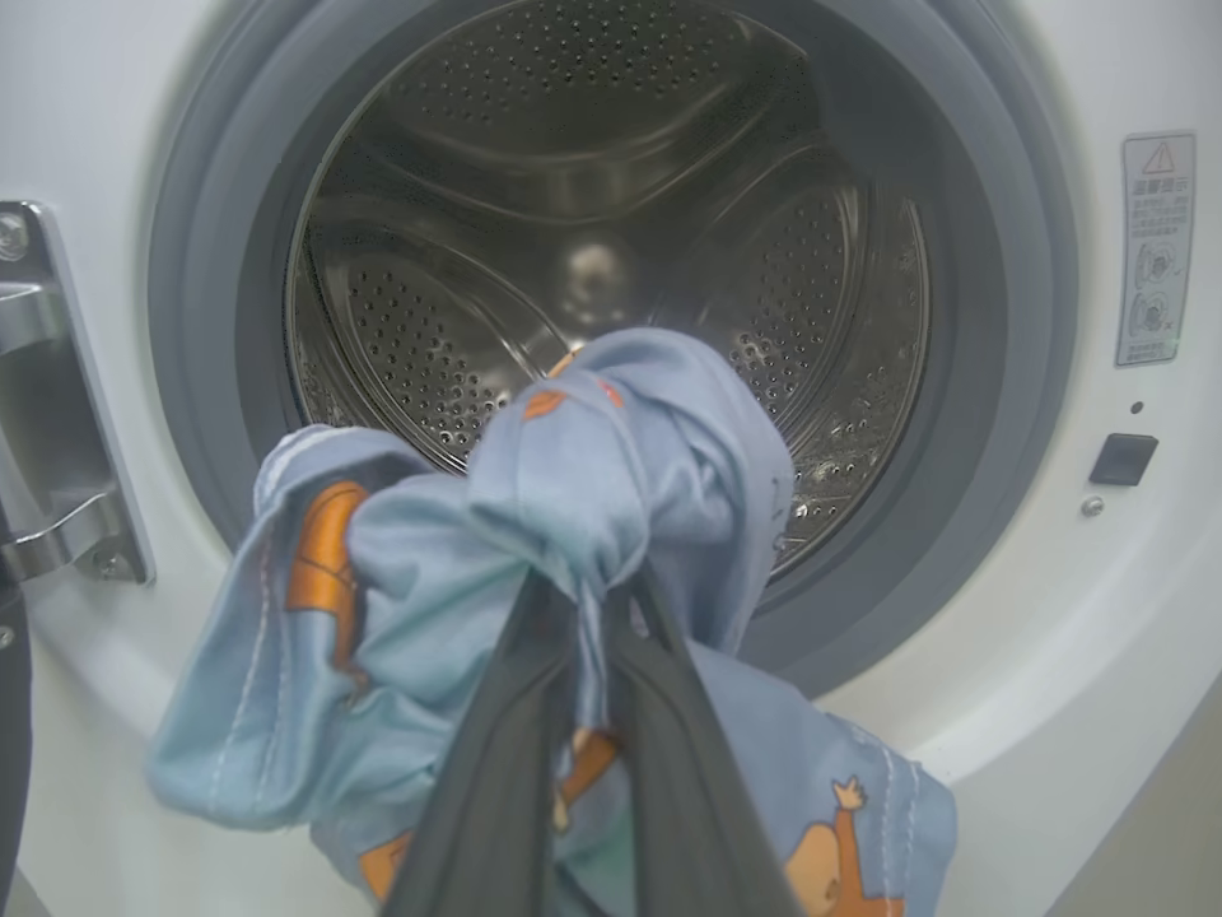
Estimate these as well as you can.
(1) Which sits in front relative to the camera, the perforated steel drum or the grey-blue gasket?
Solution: The grey-blue gasket.
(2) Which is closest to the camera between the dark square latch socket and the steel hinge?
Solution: The steel hinge.
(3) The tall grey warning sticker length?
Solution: 8.1 cm.
